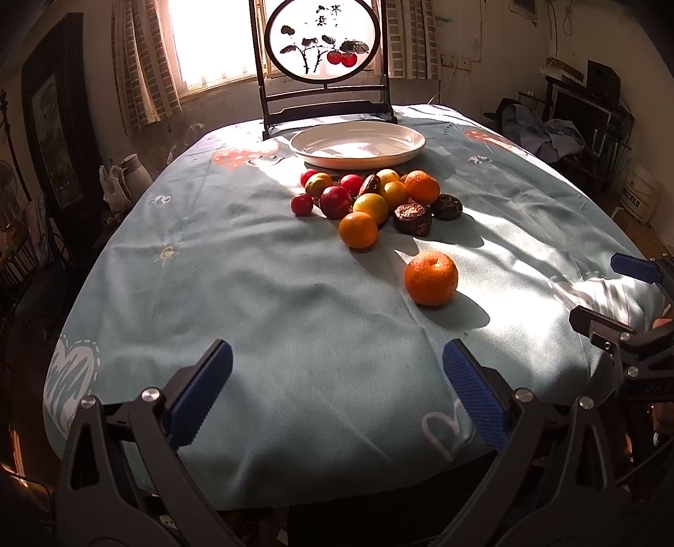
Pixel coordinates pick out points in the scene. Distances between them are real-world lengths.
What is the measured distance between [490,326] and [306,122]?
720 mm

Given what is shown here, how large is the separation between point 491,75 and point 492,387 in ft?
5.701

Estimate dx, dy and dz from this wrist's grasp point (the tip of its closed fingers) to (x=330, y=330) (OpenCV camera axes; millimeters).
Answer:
(-5, 14, 66)

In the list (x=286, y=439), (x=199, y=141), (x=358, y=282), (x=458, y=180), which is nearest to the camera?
(x=286, y=439)

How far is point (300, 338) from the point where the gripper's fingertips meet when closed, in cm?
7.2

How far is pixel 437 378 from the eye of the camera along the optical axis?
15.0 centimetres

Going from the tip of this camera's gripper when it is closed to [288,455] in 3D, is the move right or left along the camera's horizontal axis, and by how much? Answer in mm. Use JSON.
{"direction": "left", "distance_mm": 28}

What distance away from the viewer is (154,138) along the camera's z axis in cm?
103.2

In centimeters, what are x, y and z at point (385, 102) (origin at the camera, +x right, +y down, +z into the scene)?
(13.7, -47.0, 62.4)

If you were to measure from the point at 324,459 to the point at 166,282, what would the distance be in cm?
24.8

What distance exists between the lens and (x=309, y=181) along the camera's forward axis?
0.308 meters

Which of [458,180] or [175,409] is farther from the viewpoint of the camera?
[458,180]

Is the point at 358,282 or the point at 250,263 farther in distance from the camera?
the point at 250,263

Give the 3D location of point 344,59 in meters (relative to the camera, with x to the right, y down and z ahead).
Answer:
(0.019, -0.547, 0.521)

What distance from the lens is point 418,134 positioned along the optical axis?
0.450m

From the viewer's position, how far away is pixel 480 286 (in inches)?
8.37

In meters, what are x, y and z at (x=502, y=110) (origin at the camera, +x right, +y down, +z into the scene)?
(0.844, -0.795, 0.938)

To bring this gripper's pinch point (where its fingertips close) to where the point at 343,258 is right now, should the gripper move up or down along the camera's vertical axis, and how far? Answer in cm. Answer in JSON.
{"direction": "up", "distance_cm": 4.3}

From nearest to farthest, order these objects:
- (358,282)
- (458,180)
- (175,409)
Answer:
(175,409) → (358,282) → (458,180)

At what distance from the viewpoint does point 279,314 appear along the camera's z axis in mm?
213

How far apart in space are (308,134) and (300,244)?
13.35 inches

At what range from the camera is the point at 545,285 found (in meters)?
0.190

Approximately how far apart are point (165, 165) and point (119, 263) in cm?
123.2

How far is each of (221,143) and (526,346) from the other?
0.766 meters

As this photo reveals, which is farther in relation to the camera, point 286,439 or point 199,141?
point 199,141

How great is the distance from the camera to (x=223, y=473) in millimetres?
112

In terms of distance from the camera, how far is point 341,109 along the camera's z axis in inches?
24.72
